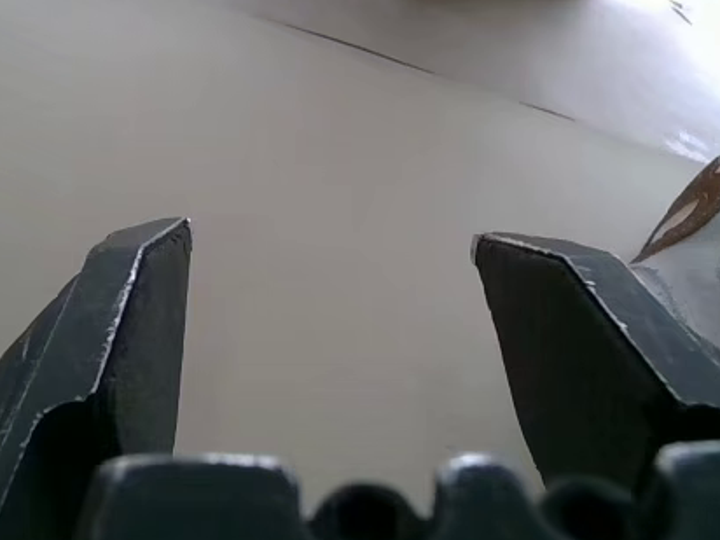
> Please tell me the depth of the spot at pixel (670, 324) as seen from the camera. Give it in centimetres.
7.3 centimetres, roughly.
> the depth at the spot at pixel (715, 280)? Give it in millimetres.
153 millimetres or so.
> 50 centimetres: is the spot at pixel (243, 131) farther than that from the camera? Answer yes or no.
no
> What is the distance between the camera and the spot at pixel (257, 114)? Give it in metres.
It's roughly 0.207 metres from the lens.
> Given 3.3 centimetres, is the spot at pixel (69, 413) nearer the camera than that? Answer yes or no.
no
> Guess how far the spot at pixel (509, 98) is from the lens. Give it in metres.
I'd estimate 0.292 metres.
